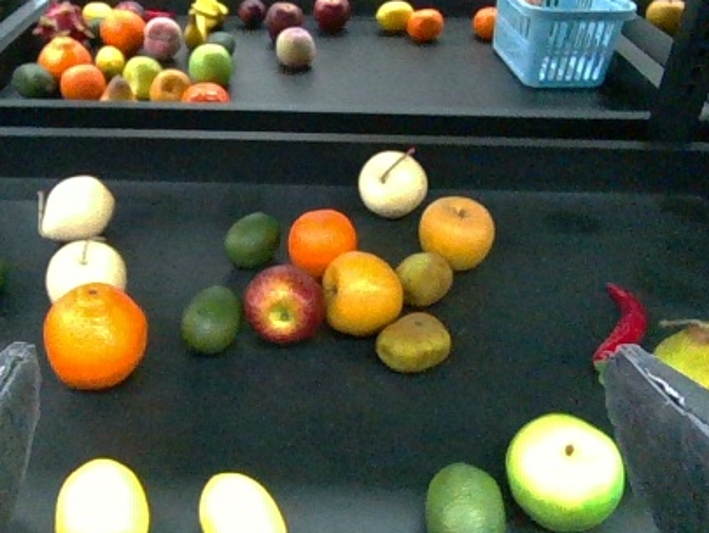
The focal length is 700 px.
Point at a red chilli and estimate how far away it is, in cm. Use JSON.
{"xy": [622, 321], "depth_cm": 71.2}
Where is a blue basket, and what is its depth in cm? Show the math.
Pixel: (559, 25)
Edge pixels: (498, 13), (634, 13)
Apparent size = 634 - 498 = 136 px
True size ≈ 26.1 cm
Depth = focal length * true size / apparent size = 700 * 26.1 / 136 = 134.3 cm
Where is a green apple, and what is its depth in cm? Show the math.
Pixel: (562, 470)
Edge pixels: (524, 513), (603, 433)
Apparent size = sqrt((603 - 524)^2 + (513 - 433)^2) = 112 px
True size ≈ 8.4 cm
Depth = focal length * true size / apparent size = 700 * 8.4 / 112 = 52.5 cm
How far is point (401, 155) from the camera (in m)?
0.936
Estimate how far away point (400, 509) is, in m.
0.547
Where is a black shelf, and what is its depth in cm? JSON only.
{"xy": [294, 428], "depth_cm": 61.6}
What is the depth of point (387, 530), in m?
0.532
